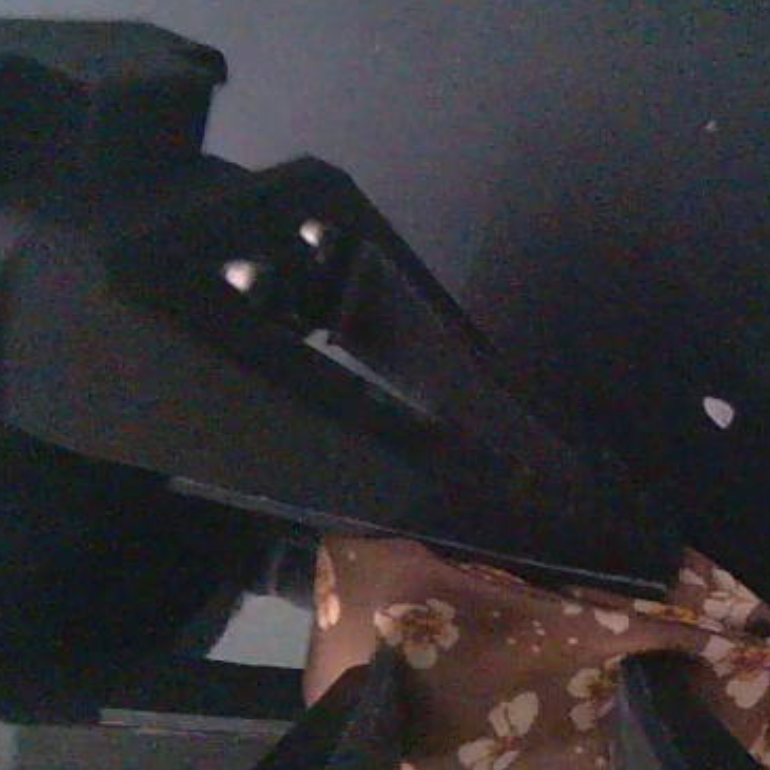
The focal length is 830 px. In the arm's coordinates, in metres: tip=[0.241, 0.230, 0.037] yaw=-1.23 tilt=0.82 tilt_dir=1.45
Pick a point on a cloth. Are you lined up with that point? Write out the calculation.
Cloth: at (515, 659)
Spot straight below the gripper: (668, 627)
Error right in the picture ≈ 0.001 m
Error up in the picture ≈ 0.007 m, after correcting for the viewing angle (in raw pixels, the point is below the landing spot)
Picture right, in the arm's axes = (cos(yaw), sin(yaw)) = (cos(-1.23), sin(-1.23)) = (0.334, -0.942)
Picture up, in the arm's axes = (-sin(yaw), cos(yaw)) = (0.942, 0.334)
Move = error right · picture right + error up · picture up = 0.001 · (0.334, -0.942) + 0.007 · (0.942, 0.334) = (0.007, 0.001) m
Goal = tip + move = (0.241, 0.230) + (0.007, 0.001) = (0.248, 0.231) m
Distance to move = √(0.007² + 0.001²) = 0.007 m
Lined up (within 0.02 m)? 0.007 < 0.02, so yes
